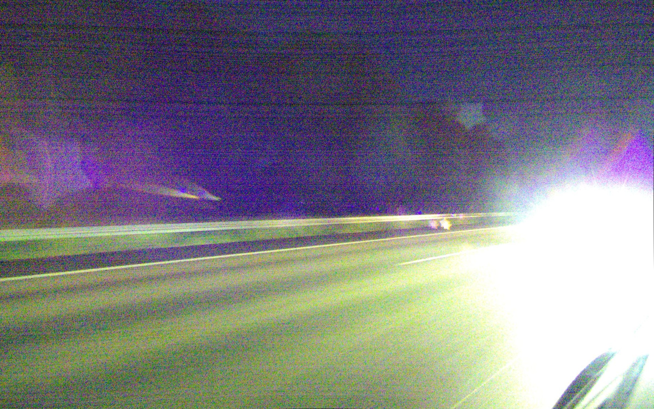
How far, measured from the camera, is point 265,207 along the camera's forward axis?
20.9m

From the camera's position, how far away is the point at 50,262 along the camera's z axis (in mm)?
8411

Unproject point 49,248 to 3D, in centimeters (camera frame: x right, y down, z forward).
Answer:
(-767, 129, 951)

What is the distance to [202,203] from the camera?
758 inches

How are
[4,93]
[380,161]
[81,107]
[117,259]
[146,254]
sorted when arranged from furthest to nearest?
[380,161]
[81,107]
[4,93]
[146,254]
[117,259]

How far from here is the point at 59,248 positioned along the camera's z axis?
9.72 meters

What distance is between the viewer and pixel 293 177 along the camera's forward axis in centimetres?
2399

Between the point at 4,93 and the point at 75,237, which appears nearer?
the point at 75,237

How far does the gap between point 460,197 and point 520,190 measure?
1612cm

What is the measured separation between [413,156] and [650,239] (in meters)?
15.2

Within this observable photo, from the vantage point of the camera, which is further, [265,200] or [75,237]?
[265,200]

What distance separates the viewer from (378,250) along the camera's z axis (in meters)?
10.7

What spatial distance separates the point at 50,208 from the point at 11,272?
8733mm

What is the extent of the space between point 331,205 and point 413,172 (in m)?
10.8

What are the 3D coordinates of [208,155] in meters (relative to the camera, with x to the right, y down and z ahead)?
(-9.41, -3.60, 27.82)

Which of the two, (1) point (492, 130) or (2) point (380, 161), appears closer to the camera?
(2) point (380, 161)

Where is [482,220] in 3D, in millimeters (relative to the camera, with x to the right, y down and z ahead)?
(12922, 1524, 27396)

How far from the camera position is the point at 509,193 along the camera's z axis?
223 feet

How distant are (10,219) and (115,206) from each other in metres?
3.95

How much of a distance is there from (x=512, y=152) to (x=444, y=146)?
12.9 m

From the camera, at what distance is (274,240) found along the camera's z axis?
44.0 feet

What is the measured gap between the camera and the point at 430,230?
59.1 feet

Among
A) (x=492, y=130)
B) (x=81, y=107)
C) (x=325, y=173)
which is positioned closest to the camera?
(x=81, y=107)
